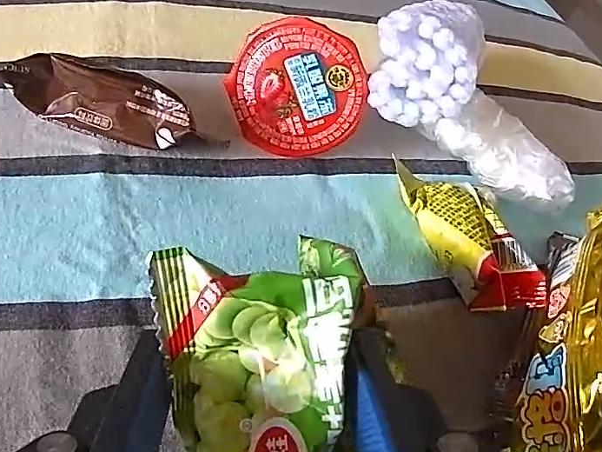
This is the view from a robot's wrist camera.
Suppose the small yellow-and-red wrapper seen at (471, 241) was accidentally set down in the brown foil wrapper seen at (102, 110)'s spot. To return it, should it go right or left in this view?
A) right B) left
A) right
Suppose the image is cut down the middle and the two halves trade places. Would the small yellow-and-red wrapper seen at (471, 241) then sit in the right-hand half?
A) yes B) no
B) no
